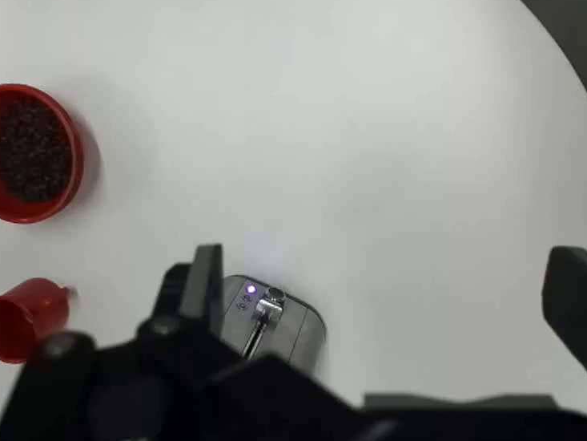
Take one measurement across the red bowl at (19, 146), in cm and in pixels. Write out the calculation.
True size ≈ 16.8 cm
Edges: (19, 84), (19, 223)
Size in pixels = 223 − 84 = 139 px
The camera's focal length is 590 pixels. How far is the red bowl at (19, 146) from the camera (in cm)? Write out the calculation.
Distance from the camera = focal length × true size / size in pixels = 590 × 16.8 / 139 = 71.3 cm
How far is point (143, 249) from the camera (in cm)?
75.9
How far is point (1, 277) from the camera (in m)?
0.832
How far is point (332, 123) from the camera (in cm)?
65.5
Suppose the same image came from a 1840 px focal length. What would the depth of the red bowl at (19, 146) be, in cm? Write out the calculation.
Distance from the camera = focal length × true size / size in pixels = 1840 × 16.8 / 139 = 222.4 cm
